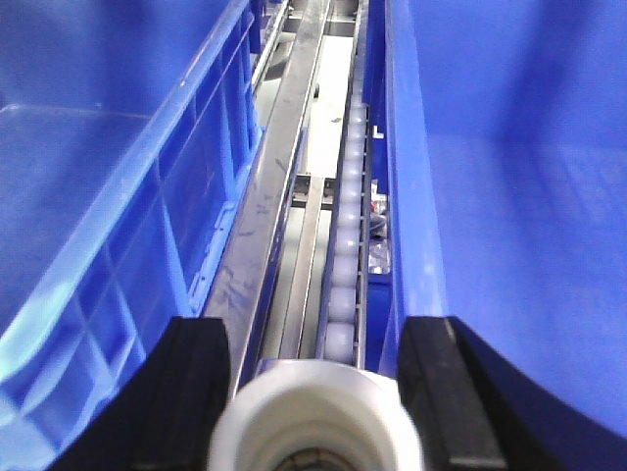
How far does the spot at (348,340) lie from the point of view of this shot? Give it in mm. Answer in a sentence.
The spot at (348,340) appears at a camera distance of 374 mm.
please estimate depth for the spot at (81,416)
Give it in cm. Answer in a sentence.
The camera sees the spot at (81,416) at a depth of 20.1 cm.
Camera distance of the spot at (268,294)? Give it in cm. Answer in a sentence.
The range from the camera to the spot at (268,294) is 38.3 cm.
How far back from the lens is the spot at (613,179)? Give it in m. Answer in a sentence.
From the lens, the spot at (613,179) is about 0.497 m away.
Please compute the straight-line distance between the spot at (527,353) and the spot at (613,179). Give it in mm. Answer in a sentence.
Going straight from the spot at (527,353) to the spot at (613,179) covers 254 mm.
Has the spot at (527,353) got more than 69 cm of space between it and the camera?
No
